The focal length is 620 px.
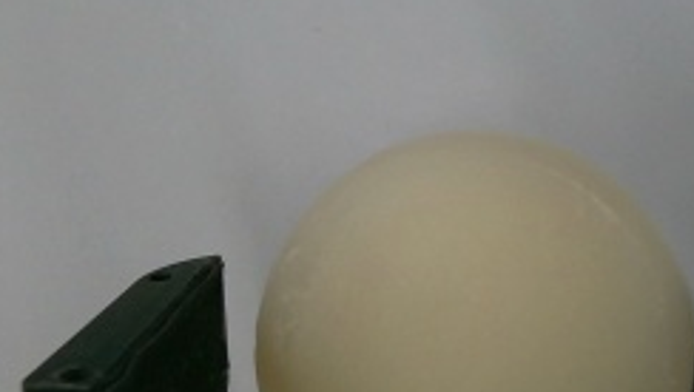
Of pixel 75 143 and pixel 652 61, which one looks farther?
pixel 75 143

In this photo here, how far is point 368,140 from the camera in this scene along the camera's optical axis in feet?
0.424

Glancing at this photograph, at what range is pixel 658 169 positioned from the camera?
11.7 cm

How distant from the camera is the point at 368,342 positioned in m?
0.091

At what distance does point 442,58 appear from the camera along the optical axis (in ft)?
0.426

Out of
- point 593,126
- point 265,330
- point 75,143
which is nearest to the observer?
point 265,330

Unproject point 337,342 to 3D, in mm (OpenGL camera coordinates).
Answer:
(-1, -22, -92)

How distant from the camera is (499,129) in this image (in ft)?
0.409

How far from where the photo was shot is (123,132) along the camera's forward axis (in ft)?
0.460

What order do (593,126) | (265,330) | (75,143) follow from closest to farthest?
(265,330) < (593,126) < (75,143)

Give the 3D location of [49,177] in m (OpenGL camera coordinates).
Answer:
(-0.064, 0.004, -0.141)

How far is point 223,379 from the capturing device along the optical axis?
92 millimetres

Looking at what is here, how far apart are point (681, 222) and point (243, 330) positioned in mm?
90

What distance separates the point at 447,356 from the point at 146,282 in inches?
1.72

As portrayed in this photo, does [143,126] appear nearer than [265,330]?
No

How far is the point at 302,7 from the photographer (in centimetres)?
13.8

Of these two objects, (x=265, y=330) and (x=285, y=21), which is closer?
(x=265, y=330)

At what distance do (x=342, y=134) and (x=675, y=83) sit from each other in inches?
2.67

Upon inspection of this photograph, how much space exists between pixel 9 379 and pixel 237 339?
0.165 feet

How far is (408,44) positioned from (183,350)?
81 millimetres

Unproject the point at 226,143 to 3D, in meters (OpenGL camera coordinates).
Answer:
(-0.025, 0.011, -0.135)

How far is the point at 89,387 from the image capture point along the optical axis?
0.206 ft

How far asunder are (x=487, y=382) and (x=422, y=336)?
0.011 meters
